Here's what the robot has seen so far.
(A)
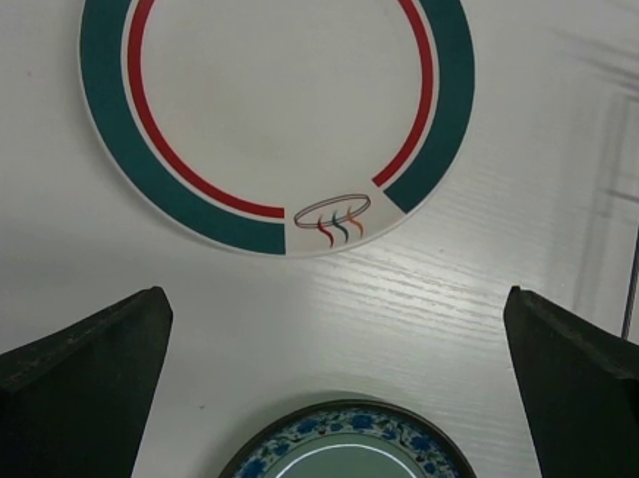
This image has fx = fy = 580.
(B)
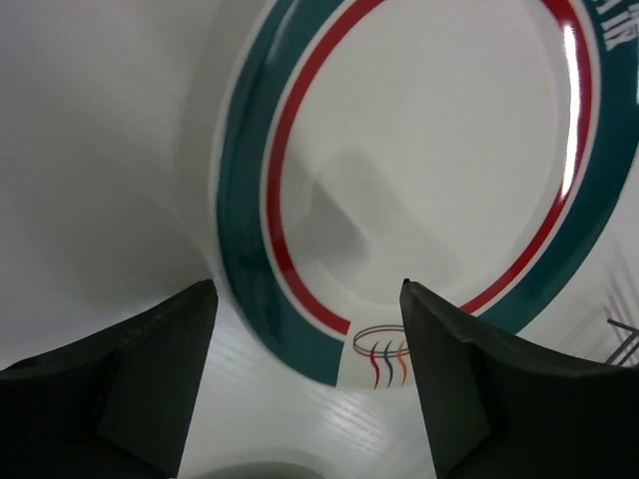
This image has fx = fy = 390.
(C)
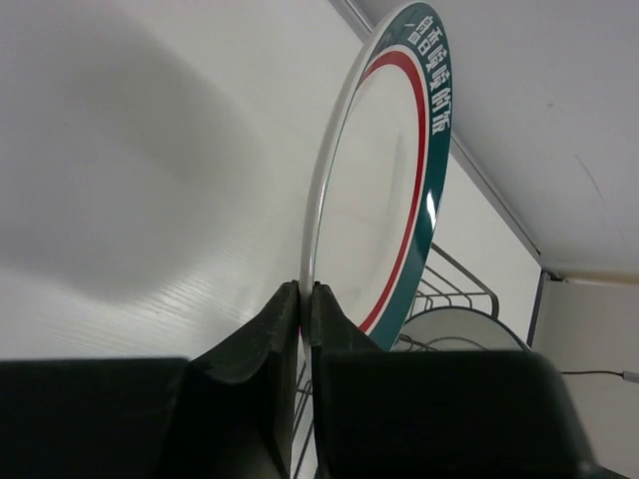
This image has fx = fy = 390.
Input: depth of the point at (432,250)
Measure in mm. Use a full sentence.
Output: In this image, the depth of the point at (432,250) is roughly 617 millimetres.
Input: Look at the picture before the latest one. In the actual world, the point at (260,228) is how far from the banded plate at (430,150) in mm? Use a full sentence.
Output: The distance separating the point at (260,228) and the banded plate at (430,150) is roughly 76 millimetres.
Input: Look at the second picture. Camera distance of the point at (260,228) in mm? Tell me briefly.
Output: The depth of the point at (260,228) is 139 millimetres.
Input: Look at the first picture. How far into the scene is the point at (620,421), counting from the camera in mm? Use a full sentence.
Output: Looking through the camera, the point at (620,421) is about 84 millimetres away.
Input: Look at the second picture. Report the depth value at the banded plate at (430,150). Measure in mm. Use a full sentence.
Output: The banded plate at (430,150) appears at a camera distance of 159 millimetres.
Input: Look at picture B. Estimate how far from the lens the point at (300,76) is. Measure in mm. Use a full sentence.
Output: Along the camera's viewing axis, the point at (300,76) is 124 millimetres out.
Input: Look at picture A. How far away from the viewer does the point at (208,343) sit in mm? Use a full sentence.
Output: The camera sees the point at (208,343) at a depth of 295 millimetres.
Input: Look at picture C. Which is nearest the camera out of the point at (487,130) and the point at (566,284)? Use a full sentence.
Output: From the camera's viewpoint, the closer of the point at (487,130) and the point at (566,284) is the point at (487,130).
